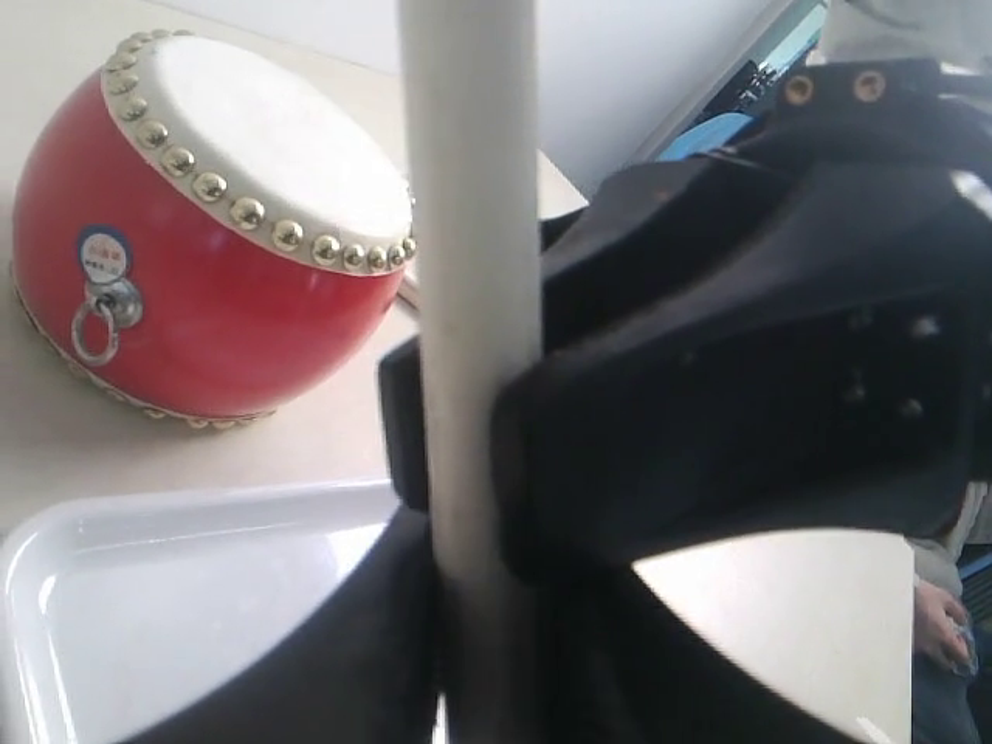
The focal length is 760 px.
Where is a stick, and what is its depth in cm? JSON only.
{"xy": [473, 233], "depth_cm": 7.3}
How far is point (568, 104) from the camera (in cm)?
108.0
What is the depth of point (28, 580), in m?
0.213
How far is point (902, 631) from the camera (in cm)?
62.7
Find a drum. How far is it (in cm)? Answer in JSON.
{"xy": [219, 296], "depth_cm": 24.6}
